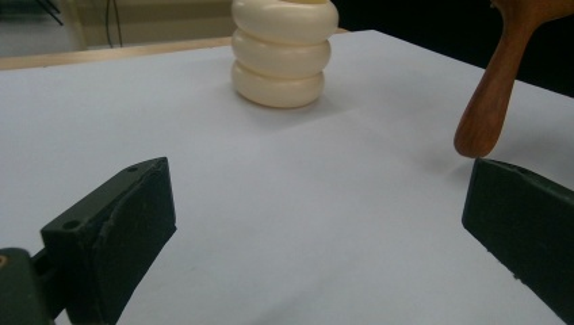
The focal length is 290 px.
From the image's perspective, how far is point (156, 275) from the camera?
0.15 metres

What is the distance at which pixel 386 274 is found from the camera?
0.552 feet

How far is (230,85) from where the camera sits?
33.7 cm

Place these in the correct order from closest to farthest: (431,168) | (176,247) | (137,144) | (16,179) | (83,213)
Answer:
(83,213) → (176,247) → (16,179) → (137,144) → (431,168)

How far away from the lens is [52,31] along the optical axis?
90.70 inches

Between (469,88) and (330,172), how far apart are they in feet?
1.04

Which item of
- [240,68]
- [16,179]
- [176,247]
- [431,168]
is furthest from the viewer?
[240,68]

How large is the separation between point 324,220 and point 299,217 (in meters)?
0.02

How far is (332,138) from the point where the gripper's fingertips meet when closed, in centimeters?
16.9

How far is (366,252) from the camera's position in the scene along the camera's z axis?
0.18 metres

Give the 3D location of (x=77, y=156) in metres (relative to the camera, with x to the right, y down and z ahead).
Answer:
(-0.154, -0.005, 0.215)

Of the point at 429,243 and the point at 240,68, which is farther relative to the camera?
the point at 240,68

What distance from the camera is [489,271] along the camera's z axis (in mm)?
178

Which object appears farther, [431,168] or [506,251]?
[431,168]

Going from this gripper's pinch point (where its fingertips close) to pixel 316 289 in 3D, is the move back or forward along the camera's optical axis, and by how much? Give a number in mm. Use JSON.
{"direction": "forward", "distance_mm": 44}

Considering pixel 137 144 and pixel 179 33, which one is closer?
pixel 137 144

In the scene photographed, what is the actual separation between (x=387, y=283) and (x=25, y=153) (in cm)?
26.0

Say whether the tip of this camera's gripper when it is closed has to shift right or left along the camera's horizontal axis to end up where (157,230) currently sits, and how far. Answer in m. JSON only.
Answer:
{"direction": "left", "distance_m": 0.046}

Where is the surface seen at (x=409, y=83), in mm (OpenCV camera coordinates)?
(173, -112, 413)

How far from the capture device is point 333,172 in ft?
0.77

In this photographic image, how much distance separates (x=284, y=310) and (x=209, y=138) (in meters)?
0.16

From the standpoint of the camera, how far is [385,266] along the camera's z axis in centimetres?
17.2

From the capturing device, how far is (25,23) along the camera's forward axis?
7.785 ft

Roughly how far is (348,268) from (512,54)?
0.20m

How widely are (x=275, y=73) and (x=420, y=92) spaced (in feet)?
0.72

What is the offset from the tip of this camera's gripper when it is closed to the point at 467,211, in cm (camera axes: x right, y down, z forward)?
(4.7, 1.4, -2.0)

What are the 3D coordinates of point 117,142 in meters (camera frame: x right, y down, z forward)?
(-0.135, -0.016, 0.232)
